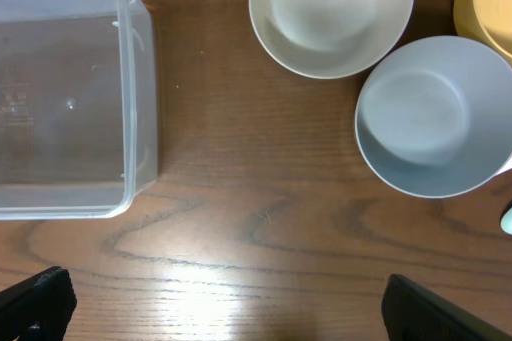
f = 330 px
### From the camera's view, does the container at pixel (31, 98) sit left or right of the gripper?
left

### To head to the container at pixel (31, 98), should the yellow bowl at pixel (502, 23) move down or up in the image?
down

### Relative to the container at pixel (31, 98), tell me if the yellow bowl at pixel (502, 23) is right or left in the image.
right

### Looking at this image, if the gripper moves 45 centimetres forward, will the fingertips stop short of the yellow bowl at pixel (502, 23)?
no

